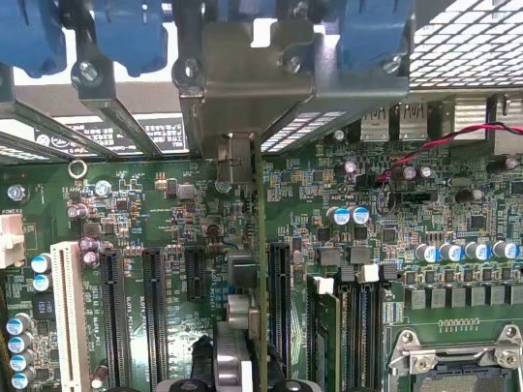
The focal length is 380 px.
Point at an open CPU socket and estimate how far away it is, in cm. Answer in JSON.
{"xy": [460, 373], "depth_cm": 19.7}
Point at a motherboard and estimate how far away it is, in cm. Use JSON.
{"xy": [155, 209], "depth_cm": 18.6}
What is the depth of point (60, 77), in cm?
7.5
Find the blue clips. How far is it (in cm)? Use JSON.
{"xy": [126, 33], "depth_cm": 6.5}
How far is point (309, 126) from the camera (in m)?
0.112
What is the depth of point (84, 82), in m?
0.076
